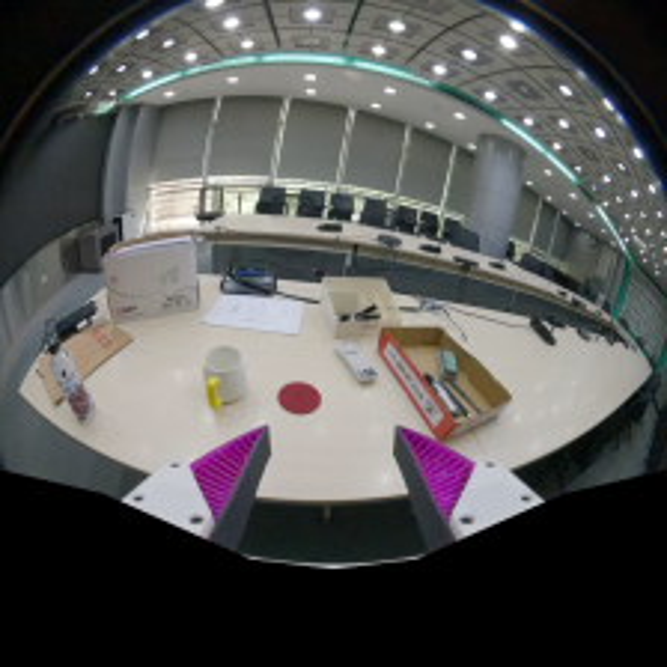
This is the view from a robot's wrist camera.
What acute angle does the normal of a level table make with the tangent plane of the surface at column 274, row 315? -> around 89°
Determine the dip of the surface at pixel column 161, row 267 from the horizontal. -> around 89°
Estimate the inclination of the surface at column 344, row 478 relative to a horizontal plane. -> around 0°
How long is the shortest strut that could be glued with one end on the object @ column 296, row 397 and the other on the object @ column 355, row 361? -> around 9.7 centimetres
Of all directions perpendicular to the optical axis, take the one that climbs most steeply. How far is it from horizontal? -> around 58°
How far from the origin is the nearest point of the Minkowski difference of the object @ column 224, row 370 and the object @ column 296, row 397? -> around 6.6 centimetres
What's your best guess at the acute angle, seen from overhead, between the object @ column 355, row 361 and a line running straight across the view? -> around 68°
